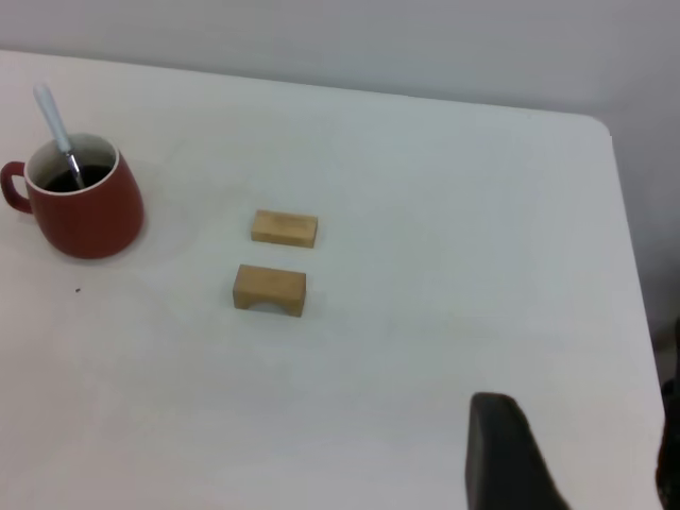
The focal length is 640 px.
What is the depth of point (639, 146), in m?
0.785
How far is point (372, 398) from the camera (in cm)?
52.6
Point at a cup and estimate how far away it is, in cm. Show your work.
Pixel: (86, 211)
Opposite edges: (46, 143), (103, 256)
Span in the image = sqrt((103 - 46)^2 + (256 - 143)^2) = 127 px
True span: about 10.9 cm
Distance = focal length * true span / span in the image = 640 * 10.9 / 127 = 54.9 cm
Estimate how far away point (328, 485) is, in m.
0.481
